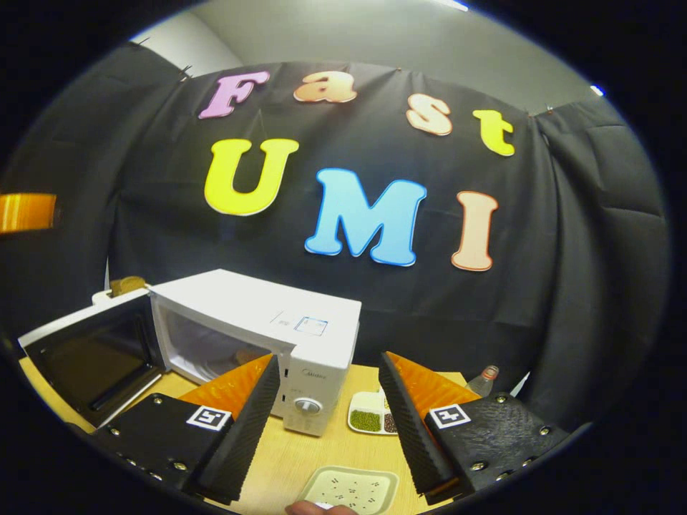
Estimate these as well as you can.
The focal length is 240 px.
Seen from the camera, point (315, 423) lies at a depth of 28 centimeters.
Looking through the camera, point (217, 343) is about 48 centimeters away.
Point (477, 185) and point (315, 423) sit about 84 centimeters from each other.
From the lens, point (185, 190) is about 63 centimeters away.
Point (175, 221) has a depth from the camera of 64 centimeters.
Relative to the camera, point (477, 185) sits at a depth of 64 centimeters.
The front-to-back separation from point (235, 319) back to point (435, 146) is 32 centimeters.
Point (217, 343) lies at a distance from point (185, 190) of about 59 centimeters.
